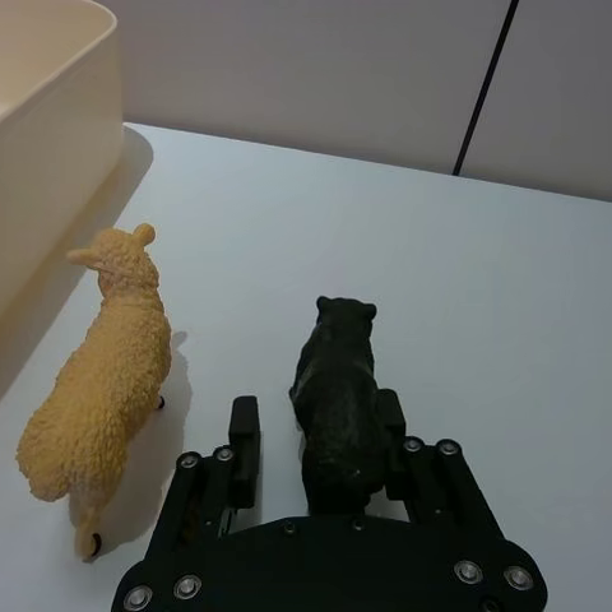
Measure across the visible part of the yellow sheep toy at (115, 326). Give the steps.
Physical span: about 8.9 cm
Opposite edges: (70, 494), (143, 223)
Span in pixels = sqrt((143 - 70)^2 + (494 - 223)^2) = 281 px
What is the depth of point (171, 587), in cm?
10.0
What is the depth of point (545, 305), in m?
0.28
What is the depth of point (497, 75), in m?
0.32
